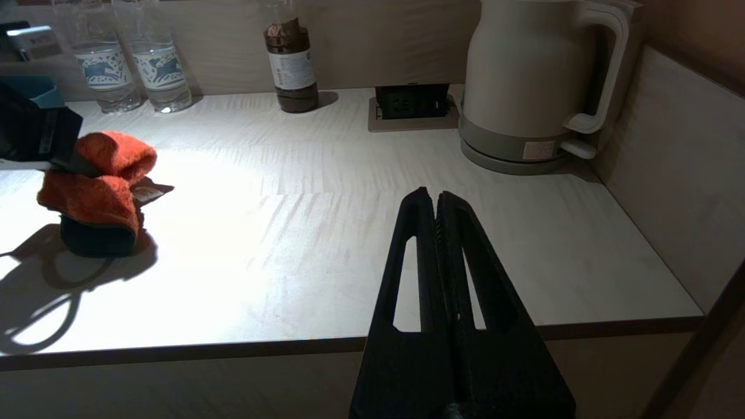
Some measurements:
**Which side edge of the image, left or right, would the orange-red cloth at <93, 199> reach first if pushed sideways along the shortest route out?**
Left.

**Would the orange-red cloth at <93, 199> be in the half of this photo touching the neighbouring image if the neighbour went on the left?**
Yes.

